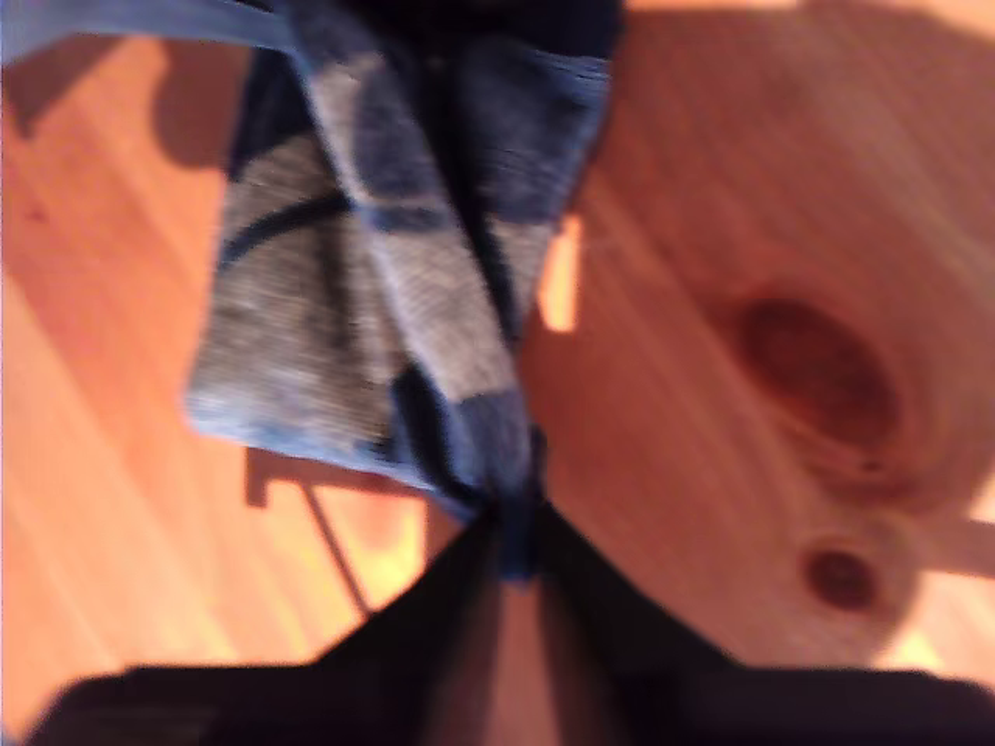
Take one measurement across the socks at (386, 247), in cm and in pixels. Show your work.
Actual span ≈ 6.5 cm
Endpoints: (223, 220), (540, 274)
Span in the image = √((540 − 223)² + (274 − 220)²) = 322 px
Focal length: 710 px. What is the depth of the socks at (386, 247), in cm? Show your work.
Depth = focal length × actual span / span in the image = 710 × 6.5 / 322 = 14.3 cm
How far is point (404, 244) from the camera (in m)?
0.120
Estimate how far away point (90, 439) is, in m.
0.189
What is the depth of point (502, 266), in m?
0.138
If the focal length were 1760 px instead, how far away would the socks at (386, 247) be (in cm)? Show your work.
Depth = focal length × actual span / span in the image = 1760 × 6.5 / 322 = 35.5 cm
